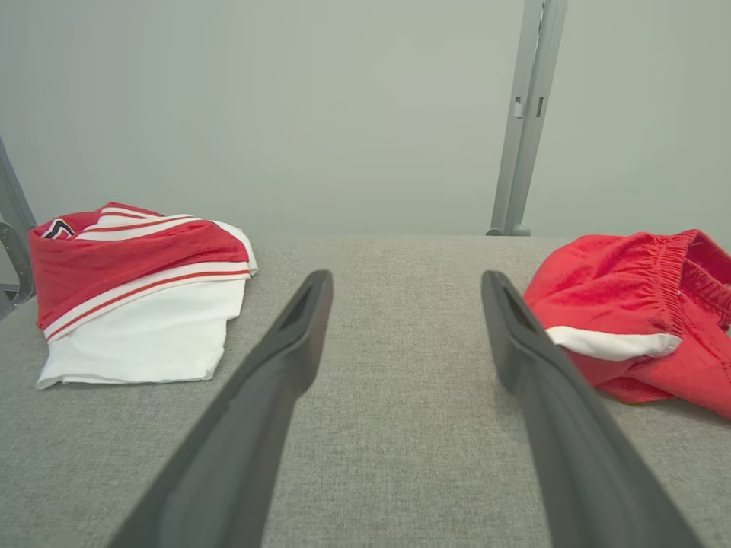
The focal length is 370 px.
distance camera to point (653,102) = 0.584m.
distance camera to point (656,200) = 0.663m.
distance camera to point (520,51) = 0.558m.
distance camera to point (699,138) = 0.606m.
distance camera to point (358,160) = 0.638m.
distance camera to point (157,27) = 0.543m.
